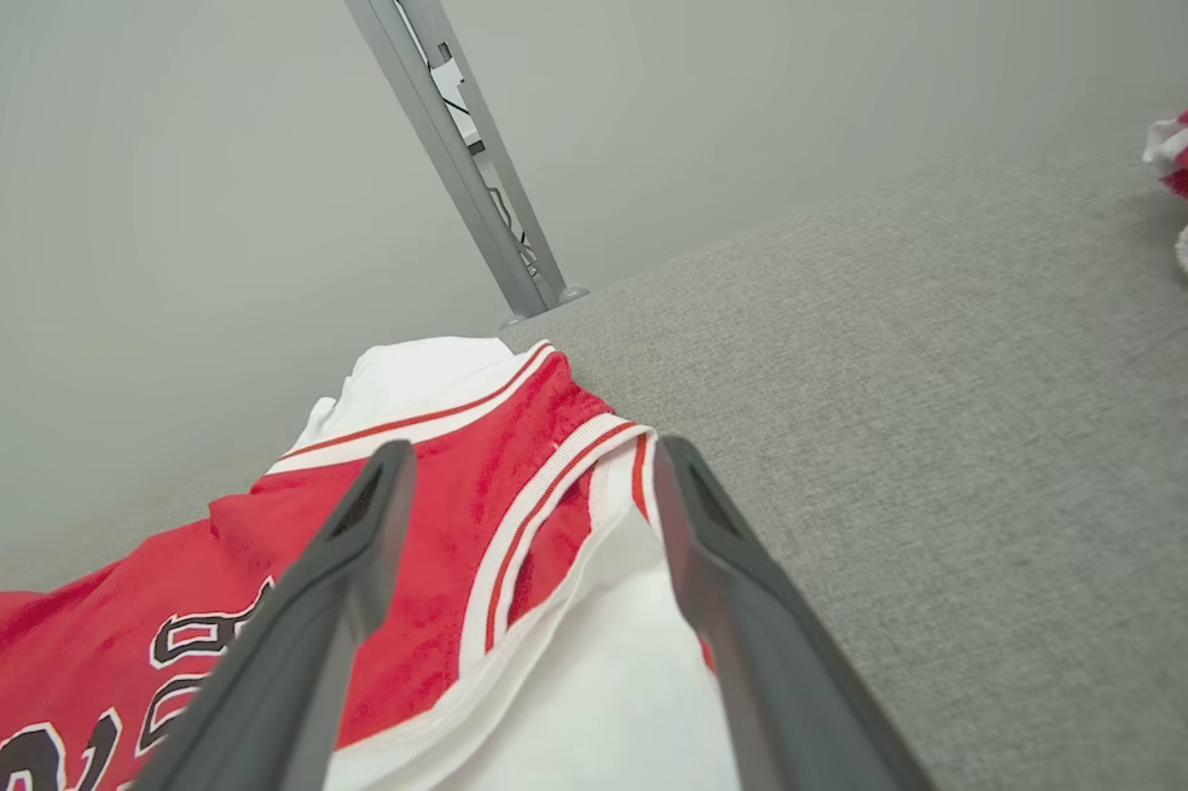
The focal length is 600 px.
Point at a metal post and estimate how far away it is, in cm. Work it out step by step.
Position in the image: (441, 127)
Edges: (411, 124), (480, 89)
Size in the image = √((480 - 411)² + (124 - 89)²) = 77 px
True size ≈ 7.1 cm
Depth = focal length · true size / size in the image = 600 · 7.1 / 77 = 55.3 cm
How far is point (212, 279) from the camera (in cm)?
64.2
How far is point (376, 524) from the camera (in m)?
0.09
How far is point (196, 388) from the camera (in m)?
0.72
